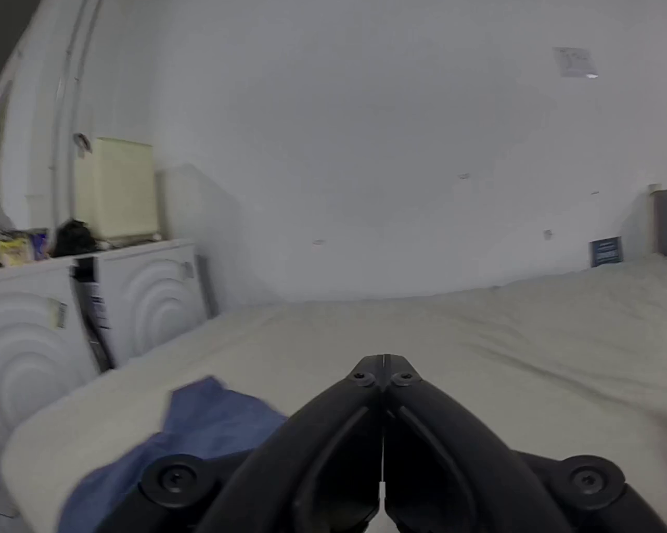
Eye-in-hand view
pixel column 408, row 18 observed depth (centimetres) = 98
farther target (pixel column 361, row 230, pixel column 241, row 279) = pixel column 241, row 279
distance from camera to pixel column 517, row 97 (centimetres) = 94
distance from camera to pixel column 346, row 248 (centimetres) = 125
